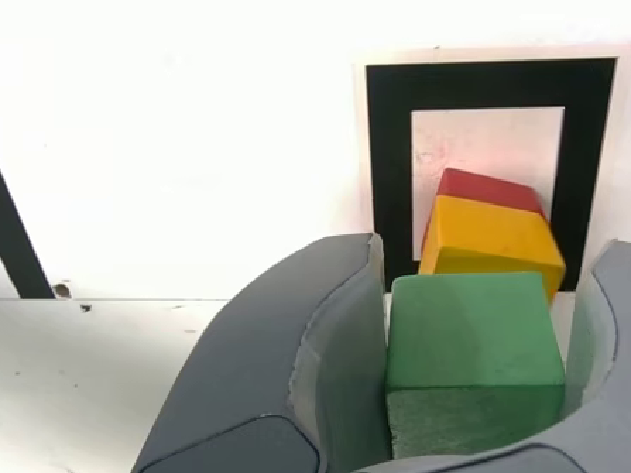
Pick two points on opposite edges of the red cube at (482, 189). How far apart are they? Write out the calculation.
Physical span: about 4.4 cm
Edge pixels: (440, 180), (541, 202)
Span in the image = sqrt((541 - 440)^2 + (202 - 180)^2) = 103 px
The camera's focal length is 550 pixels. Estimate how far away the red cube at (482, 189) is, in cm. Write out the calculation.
Distance = focal length * physical span / span in the image = 550 * 4.4 / 103 = 23.5 cm
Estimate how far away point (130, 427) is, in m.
0.34
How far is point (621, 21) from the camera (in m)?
0.20
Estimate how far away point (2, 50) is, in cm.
22.2
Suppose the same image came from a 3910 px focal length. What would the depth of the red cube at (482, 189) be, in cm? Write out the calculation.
Distance = focal length * physical span / span in the image = 3910 * 4.4 / 103 = 167.0 cm
